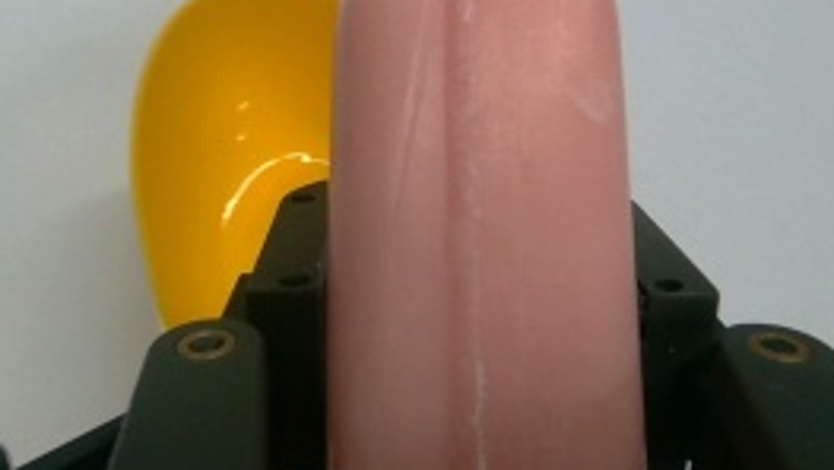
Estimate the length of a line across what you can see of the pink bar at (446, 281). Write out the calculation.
Real size ≈ 3.3 cm
Edge pixels: (331, 281), (632, 281)
Size in pixels = 632 − 331 = 301 px
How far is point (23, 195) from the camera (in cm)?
16.8
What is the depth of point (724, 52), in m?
0.230
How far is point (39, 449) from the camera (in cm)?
15.1
